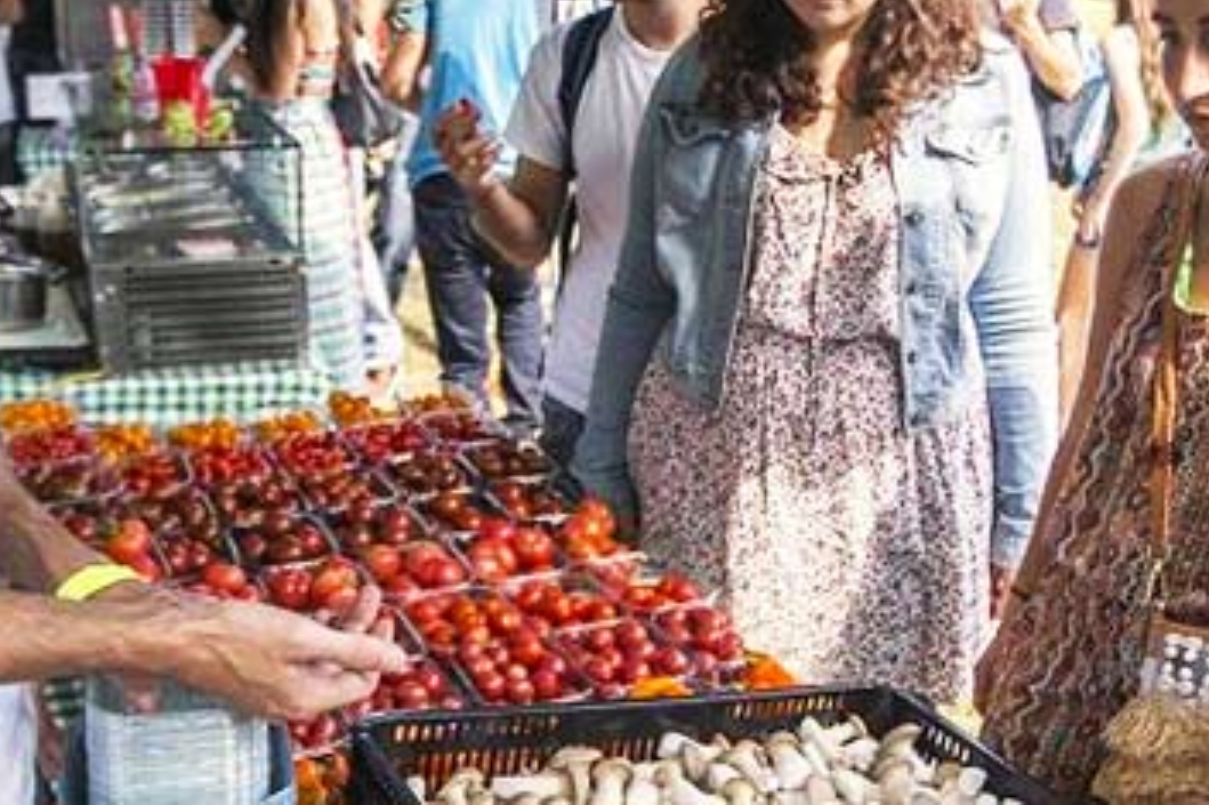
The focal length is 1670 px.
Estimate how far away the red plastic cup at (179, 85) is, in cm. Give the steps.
Endpoints: (194, 56), (194, 124)
True size ≈ 19.9 cm
Size in the image = 124 − 56 = 68 px
Distance = focal length × true size / size in the image = 1670 × 19.9 / 68 = 488.7 cm
